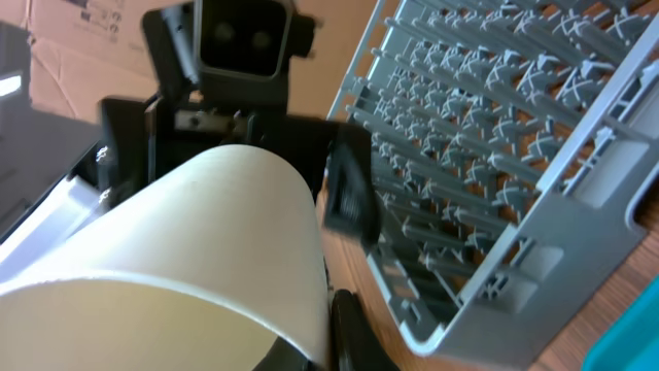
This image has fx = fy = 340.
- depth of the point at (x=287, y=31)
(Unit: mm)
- 169 millimetres
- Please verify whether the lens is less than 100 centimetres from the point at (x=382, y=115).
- yes
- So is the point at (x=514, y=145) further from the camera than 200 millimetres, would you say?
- yes
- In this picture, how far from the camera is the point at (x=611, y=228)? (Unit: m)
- 0.231 metres
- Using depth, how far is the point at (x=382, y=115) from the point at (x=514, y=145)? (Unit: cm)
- 25.2 centimetres
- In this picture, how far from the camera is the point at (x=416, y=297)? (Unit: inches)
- 13.3 inches
